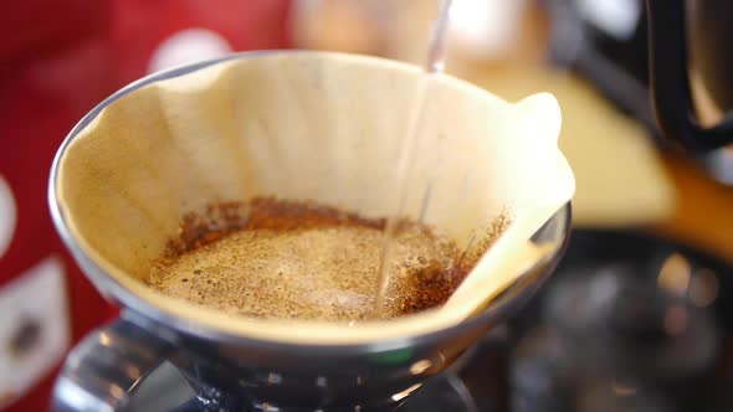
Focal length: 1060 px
* **depth reading for the metal rim of dripper at [227, 336]:** 20 centimeters
* **closer one (the surface at [527, 264], the surface at [267, 149]):** the surface at [527, 264]
* **the cone-shaped filter at [306, 160] camera distance:** 27 centimeters
* **depth reading for the surface at [142, 174]:** 25 centimeters
